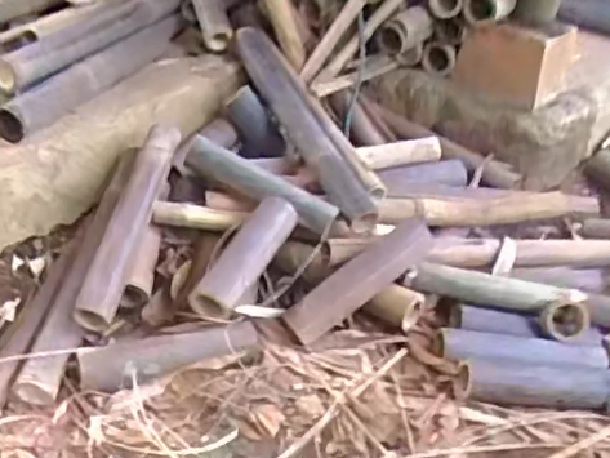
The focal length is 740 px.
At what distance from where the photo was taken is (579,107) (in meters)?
1.913

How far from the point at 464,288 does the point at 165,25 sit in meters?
1.036

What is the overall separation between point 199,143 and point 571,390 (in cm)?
82.8

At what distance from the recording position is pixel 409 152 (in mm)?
1855

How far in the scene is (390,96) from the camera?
80.53 inches

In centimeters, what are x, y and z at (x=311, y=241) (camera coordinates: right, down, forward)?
(1.3, 2.8, 158.2)

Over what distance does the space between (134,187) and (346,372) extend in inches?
22.41

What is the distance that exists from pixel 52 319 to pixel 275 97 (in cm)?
76.1

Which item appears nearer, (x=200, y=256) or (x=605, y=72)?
(x=200, y=256)

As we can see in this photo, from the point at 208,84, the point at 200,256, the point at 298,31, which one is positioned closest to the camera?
the point at 200,256

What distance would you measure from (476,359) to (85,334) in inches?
27.89

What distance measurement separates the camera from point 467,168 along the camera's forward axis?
6.169 ft

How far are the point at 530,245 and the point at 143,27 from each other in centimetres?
106.7

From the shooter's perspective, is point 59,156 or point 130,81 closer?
point 59,156

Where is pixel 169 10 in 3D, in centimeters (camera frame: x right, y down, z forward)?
(-35.8, -57.5, 194.7)

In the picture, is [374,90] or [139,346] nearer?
[139,346]

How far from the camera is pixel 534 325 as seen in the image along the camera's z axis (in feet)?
4.715

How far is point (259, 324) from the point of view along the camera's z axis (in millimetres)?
1363

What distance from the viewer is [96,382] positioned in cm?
122.8

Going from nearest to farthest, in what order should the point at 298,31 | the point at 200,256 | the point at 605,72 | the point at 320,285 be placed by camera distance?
the point at 320,285 < the point at 200,256 < the point at 298,31 < the point at 605,72

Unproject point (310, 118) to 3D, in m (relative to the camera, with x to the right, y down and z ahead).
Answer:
(0.011, -0.264, 1.777)

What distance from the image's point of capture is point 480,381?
1321 millimetres

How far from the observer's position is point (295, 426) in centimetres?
123.7
